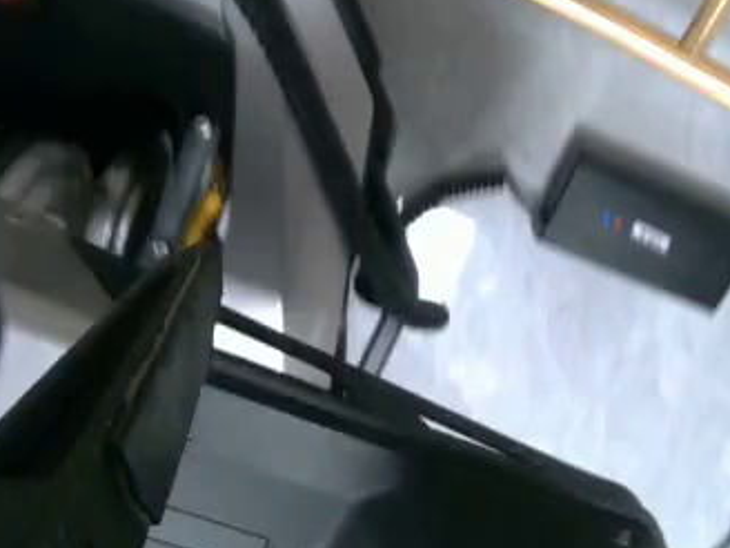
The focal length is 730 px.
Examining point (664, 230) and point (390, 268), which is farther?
point (664, 230)

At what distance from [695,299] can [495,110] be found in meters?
0.304

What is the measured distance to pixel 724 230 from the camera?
727 millimetres

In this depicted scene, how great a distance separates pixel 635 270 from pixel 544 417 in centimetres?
21.8

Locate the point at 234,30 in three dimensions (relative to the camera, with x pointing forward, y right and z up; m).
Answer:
(0.417, -0.072, 0.137)

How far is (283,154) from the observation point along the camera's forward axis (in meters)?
0.445

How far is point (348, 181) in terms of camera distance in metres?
0.456

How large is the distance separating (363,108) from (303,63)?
0.160ft

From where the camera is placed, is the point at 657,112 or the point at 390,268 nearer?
the point at 390,268

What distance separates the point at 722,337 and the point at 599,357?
0.454 ft

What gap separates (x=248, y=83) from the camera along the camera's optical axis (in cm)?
42.6

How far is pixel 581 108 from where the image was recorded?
70.1cm

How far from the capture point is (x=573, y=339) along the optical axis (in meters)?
0.796

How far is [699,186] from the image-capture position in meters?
0.727

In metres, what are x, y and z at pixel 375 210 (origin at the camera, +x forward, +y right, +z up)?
(0.473, 0.007, 0.041)

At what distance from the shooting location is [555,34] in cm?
67.7

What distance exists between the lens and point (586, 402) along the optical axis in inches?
32.92

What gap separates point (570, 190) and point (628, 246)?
0.090 metres

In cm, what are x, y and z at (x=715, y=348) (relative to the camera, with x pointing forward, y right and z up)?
(78.4, 39.7, -8.5)

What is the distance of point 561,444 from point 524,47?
478 millimetres

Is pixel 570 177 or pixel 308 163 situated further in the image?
pixel 570 177
